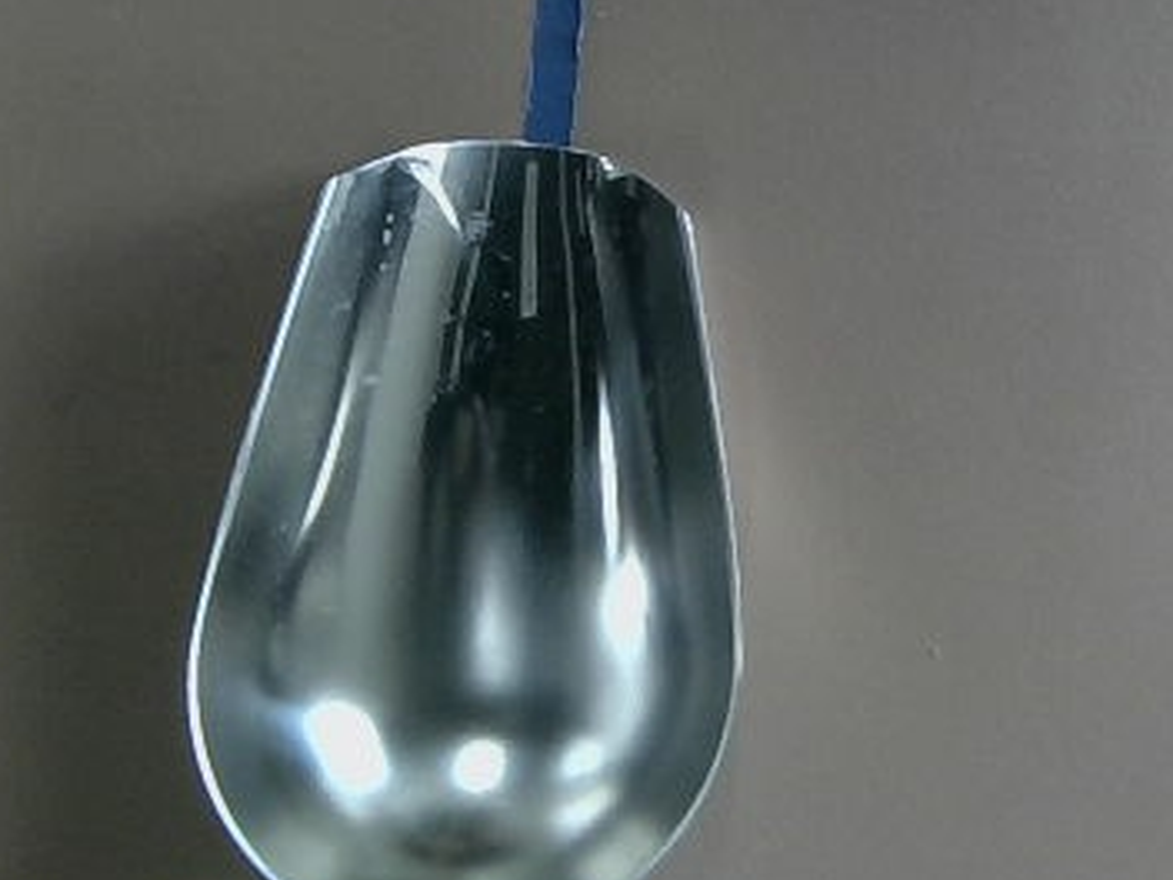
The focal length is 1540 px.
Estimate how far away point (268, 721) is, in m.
0.281
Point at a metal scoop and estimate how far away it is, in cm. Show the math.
Pixel: (464, 671)
Edge pixels: (214, 548), (734, 678)
Span in pixels = sqrt((734 - 214)^2 + (678 - 548)^2) = 536 px
True span: about 9.9 cm
Depth = focal length * true span / span in pixels = 1540 * 9.9 / 536 = 28.4 cm
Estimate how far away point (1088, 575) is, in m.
0.317
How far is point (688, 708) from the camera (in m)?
0.288
